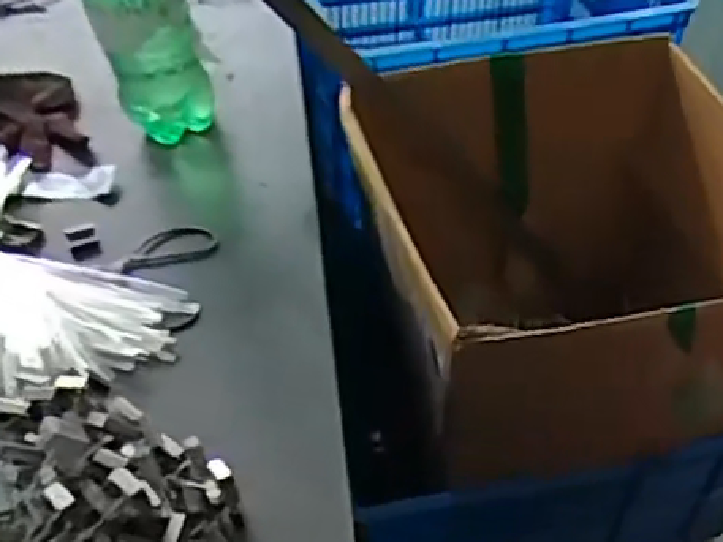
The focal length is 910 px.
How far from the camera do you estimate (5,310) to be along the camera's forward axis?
0.987m

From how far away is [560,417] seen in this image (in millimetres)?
1078

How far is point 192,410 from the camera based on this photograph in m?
0.977

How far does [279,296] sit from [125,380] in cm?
18.2

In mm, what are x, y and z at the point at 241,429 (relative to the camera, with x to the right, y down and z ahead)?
(-112, 158, 963)

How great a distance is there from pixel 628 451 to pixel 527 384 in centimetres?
27.6

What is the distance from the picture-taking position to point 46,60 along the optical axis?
4.749ft

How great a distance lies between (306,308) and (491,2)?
1269 millimetres

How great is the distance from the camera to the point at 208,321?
104.0 centimetres

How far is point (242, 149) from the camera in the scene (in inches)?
48.30

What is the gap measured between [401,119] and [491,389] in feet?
1.605

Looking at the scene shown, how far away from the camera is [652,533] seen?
1.402 m

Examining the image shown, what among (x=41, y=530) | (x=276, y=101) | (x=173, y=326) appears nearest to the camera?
(x=41, y=530)

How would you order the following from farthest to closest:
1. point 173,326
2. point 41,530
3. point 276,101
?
point 276,101
point 173,326
point 41,530

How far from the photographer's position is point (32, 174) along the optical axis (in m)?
1.254

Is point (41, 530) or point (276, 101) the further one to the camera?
point (276, 101)

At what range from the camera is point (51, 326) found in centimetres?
99.4

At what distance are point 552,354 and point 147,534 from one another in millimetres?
428

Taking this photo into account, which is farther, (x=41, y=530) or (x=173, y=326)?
(x=173, y=326)

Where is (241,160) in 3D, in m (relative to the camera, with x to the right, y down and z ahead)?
(-0.141, -0.139, 1.213)

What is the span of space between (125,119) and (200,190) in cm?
16.1

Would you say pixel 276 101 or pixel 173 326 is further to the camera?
pixel 276 101

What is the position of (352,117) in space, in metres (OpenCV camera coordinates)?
(-0.006, -0.214, 1.312)
